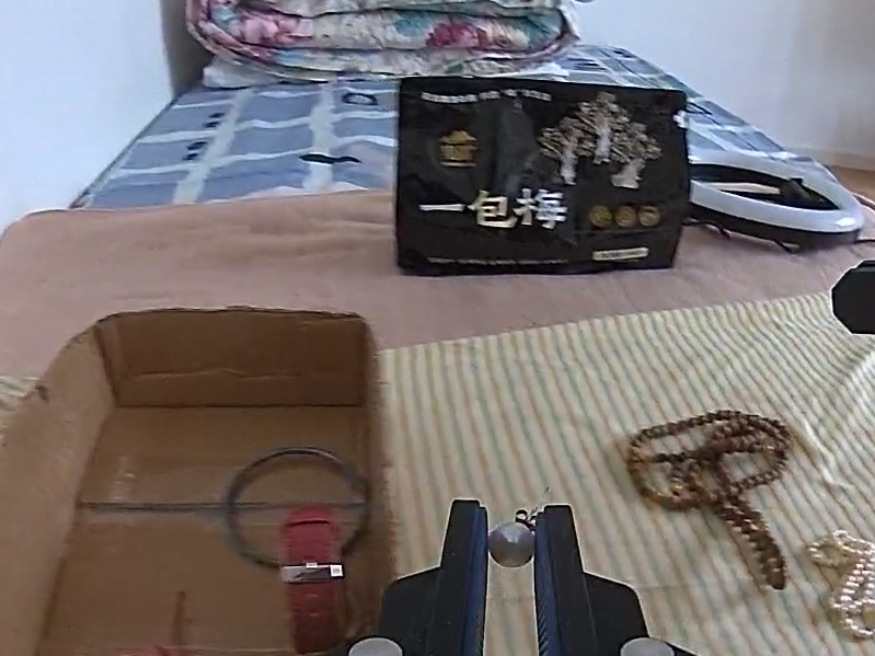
Q1. In this photo, which edge of the grey pearl earring at pixel (509, 544) faces toward the red strap at pixel (314, 577): left or right?
[1] right
[2] left
A1. 2

Q2. If the red strap at pixel (314, 577) and the grey pearl earring at pixel (509, 544) traded places, would the grey pearl earring at pixel (509, 544) then be on the right or left of the red strap at pixel (314, 577) in the photo?
[1] left
[2] right
A2. 1

